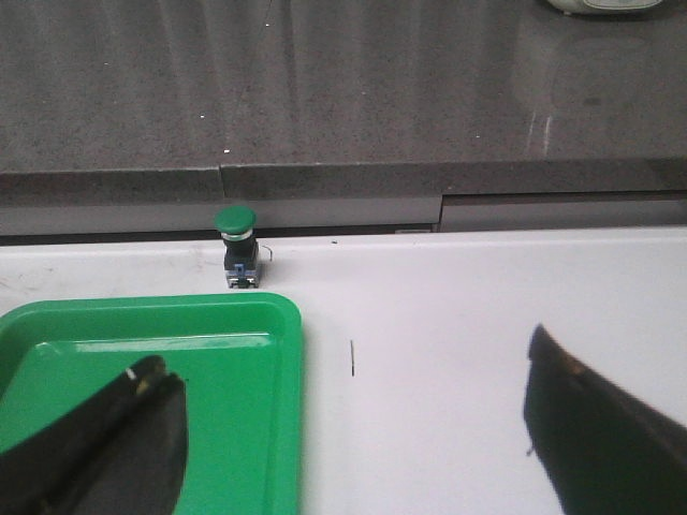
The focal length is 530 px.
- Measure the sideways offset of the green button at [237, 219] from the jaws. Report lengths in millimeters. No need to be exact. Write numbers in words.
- Ninety-nine millimetres left.
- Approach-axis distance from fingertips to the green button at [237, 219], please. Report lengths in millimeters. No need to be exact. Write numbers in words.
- Three hundred sixty-one millimetres.
